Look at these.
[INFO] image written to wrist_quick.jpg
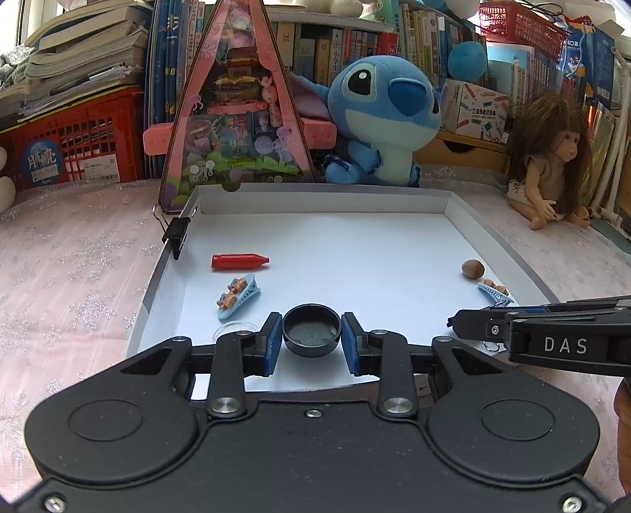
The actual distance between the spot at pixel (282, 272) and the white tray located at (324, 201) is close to 11 cm.
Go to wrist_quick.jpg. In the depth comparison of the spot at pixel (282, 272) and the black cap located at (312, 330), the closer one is the black cap located at (312, 330).
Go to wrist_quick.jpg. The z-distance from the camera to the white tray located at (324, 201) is 31 cm.
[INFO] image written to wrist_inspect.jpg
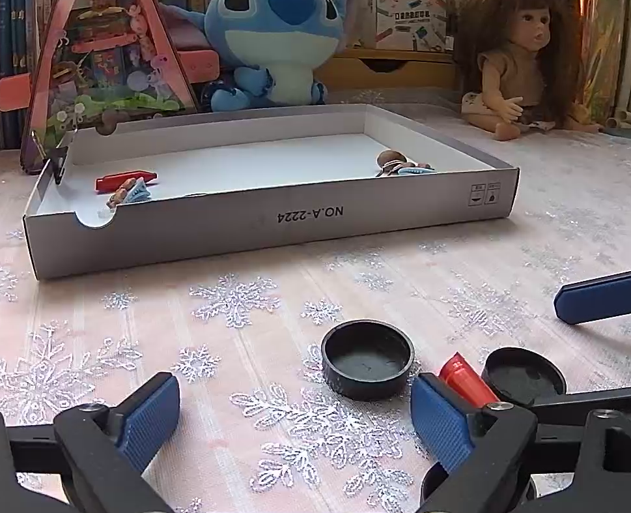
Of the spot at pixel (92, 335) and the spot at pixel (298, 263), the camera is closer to the spot at pixel (92, 335).
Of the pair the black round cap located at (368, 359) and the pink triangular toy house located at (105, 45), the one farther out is the pink triangular toy house.
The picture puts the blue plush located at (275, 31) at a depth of 43 cm.
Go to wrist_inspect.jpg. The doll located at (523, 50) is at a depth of 56 cm.
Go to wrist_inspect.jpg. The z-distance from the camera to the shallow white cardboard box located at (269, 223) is 25 cm.
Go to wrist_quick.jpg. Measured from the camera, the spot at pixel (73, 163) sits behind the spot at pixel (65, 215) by 4 cm.
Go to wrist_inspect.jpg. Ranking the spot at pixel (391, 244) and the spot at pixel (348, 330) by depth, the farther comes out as the spot at pixel (391, 244).
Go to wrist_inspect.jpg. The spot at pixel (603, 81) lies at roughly 71 cm from the camera.
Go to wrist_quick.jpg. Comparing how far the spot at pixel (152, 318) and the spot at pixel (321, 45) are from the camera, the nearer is the spot at pixel (152, 318).
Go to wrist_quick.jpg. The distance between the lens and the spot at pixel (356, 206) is 32 cm.
